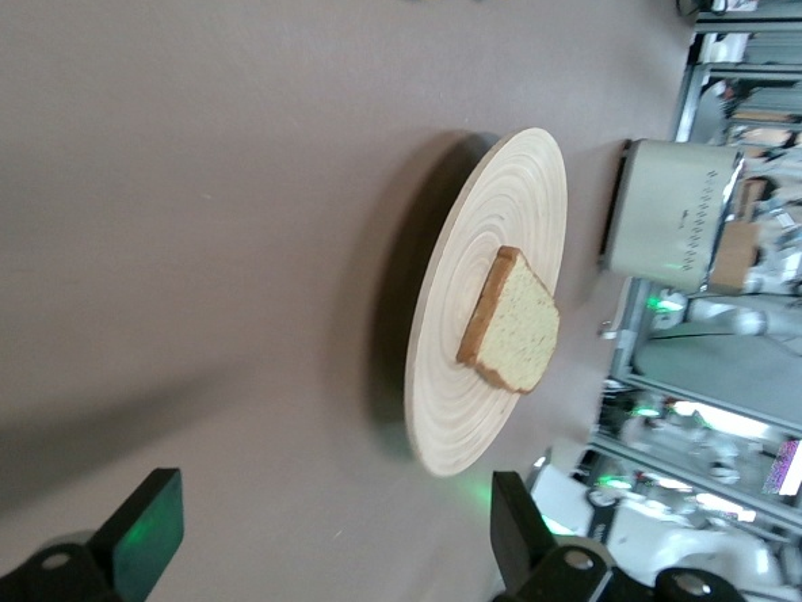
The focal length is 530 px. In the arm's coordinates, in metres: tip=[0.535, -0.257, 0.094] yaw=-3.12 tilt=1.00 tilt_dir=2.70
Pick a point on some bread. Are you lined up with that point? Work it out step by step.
Bread: pixel (511, 334)
Going straight down, the gripper lands at: (151, 372)
Error right in the image: about 0.316 m
Error up in the image: about -0.134 m, ignoring height (the point only appears above the landing spot because of the viewpoint)
Image right, in the arm's axes = (cos(yaw), sin(yaw)) = (cos(-3.12), sin(-3.12)) = (-1.000, -0.022)
Image up, in the arm's axes = (-sin(yaw), cos(yaw)) = (0.022, -1.000)
Move = error right * image right + error up * image up = 0.316 * (-1.000, -0.022) + (-0.134) * (0.022, -1.000) = (-0.319, 0.127) m
Target = tip + move = (0.535, -0.257) + (-0.319, 0.127) = (0.216, -0.130) m
Length of the move = sqrt((-0.319)^2 + 0.127^2) = 0.343 m
Lined up (within 0.02 m)? 0.343 >= 0.02, so no
